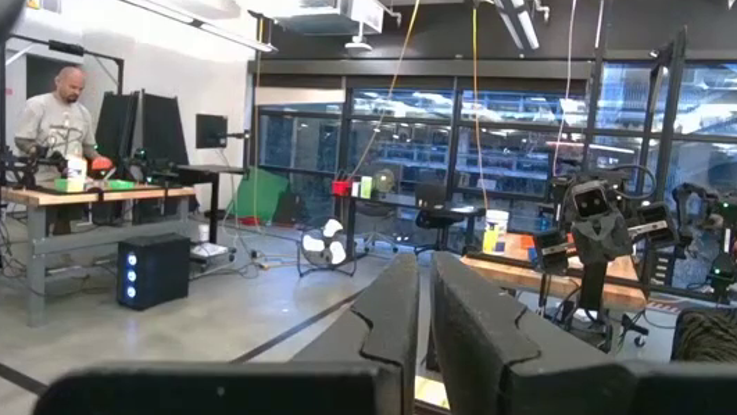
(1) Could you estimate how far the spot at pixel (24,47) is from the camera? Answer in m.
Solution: 3.577 m
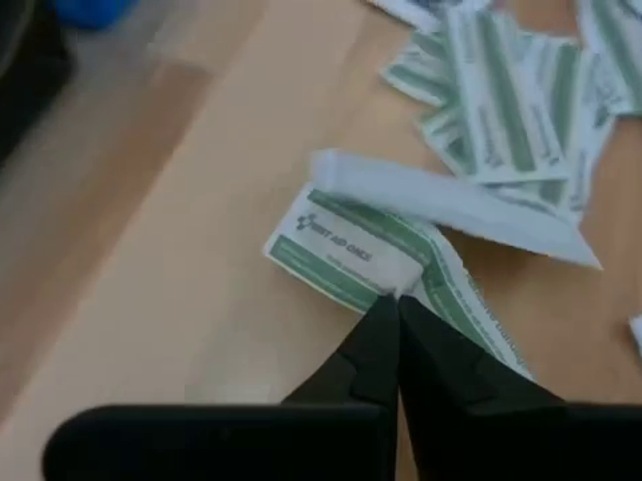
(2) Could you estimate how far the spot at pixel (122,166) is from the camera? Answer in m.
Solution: 0.162 m
